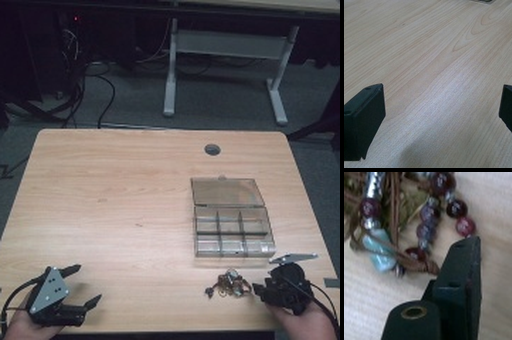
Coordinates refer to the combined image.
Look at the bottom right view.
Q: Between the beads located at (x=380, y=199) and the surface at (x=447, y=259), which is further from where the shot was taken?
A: the beads located at (x=380, y=199)
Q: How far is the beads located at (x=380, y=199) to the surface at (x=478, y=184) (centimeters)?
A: about 3.9 centimeters
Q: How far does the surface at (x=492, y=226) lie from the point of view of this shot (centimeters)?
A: about 12.1 centimeters
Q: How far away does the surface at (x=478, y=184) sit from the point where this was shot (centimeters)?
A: about 12.5 centimeters
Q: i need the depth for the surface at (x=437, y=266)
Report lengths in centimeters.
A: about 12.2 centimeters
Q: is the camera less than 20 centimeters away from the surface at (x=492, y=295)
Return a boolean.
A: true
